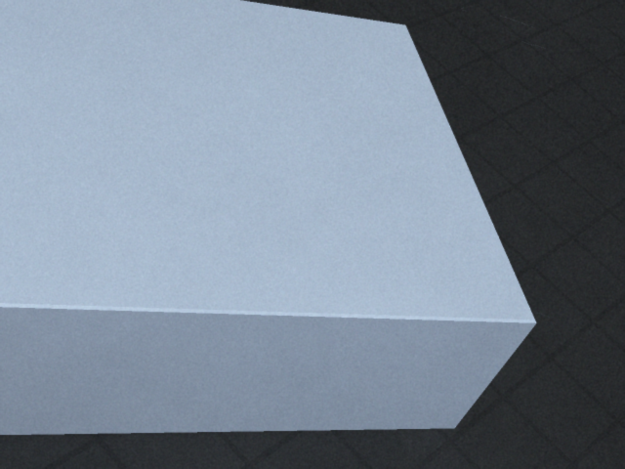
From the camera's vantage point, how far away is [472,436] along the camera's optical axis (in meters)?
0.435

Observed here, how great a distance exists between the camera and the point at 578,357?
487mm

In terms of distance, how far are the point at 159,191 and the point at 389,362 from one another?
0.098 meters

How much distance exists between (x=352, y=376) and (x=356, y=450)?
39 mm

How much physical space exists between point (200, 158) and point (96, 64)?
5.4 centimetres

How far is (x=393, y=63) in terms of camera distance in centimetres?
46.4

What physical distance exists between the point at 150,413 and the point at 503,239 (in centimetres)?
21.4

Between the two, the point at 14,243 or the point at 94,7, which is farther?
the point at 94,7

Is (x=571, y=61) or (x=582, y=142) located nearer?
(x=582, y=142)

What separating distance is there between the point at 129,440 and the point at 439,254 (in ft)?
0.411

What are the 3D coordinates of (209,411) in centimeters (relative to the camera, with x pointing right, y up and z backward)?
(-3.5, -6.1, -38.3)

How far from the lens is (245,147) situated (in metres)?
0.397

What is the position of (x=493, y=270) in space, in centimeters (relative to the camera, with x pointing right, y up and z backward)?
(6.5, -1.3, -39.8)

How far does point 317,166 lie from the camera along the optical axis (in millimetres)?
403

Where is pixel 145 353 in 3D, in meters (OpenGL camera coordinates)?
(-0.052, -0.037, -0.348)

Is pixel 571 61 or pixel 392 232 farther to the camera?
pixel 571 61

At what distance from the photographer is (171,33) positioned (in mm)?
426

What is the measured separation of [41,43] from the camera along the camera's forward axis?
0.396 m

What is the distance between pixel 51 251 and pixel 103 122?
63mm

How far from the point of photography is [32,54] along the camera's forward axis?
39.1cm

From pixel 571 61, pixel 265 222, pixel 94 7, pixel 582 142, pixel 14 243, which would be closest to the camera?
pixel 14 243

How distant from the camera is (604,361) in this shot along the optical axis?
1.611ft

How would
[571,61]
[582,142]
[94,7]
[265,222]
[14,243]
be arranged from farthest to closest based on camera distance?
[571,61] → [582,142] → [94,7] → [265,222] → [14,243]
